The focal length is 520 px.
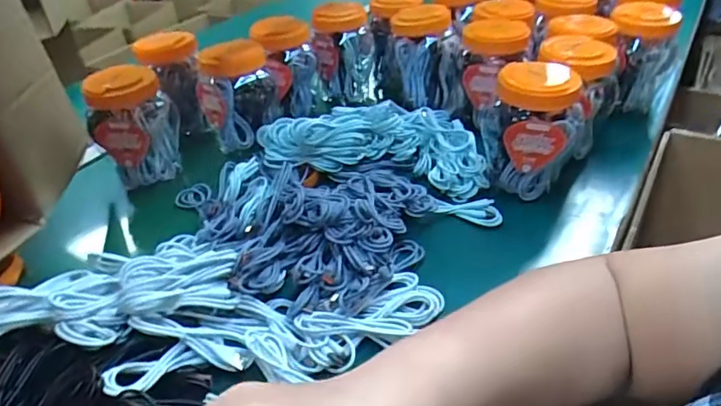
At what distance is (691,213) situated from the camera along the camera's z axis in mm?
729

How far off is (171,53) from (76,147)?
208 mm

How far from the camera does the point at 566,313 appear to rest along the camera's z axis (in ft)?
1.08

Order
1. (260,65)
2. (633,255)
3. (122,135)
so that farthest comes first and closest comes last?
(260,65) > (122,135) > (633,255)

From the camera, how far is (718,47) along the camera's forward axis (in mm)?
2108

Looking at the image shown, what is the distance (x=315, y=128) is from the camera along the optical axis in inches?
27.74

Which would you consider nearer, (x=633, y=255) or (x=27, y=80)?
(x=633, y=255)

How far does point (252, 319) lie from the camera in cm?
51.7

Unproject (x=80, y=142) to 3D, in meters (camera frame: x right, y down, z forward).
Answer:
(-0.408, -0.088, 0.755)

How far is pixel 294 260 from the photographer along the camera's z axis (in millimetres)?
565

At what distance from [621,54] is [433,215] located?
0.45m

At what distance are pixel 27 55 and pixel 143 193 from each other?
0.23 m

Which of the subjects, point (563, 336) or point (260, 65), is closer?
point (563, 336)

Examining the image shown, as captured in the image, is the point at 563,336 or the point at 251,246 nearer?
the point at 563,336

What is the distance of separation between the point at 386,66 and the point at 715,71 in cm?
166.4

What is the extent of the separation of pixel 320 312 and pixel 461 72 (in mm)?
492

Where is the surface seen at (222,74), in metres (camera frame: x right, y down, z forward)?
(-0.199, -0.186, 0.746)

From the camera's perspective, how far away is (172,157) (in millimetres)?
778

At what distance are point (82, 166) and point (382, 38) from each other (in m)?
0.53

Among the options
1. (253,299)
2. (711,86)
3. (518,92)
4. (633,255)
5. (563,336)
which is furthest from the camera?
(711,86)

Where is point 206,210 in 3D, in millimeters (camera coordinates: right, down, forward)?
(-202, 10, 681)

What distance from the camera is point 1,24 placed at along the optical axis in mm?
664

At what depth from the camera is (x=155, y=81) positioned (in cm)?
71.1
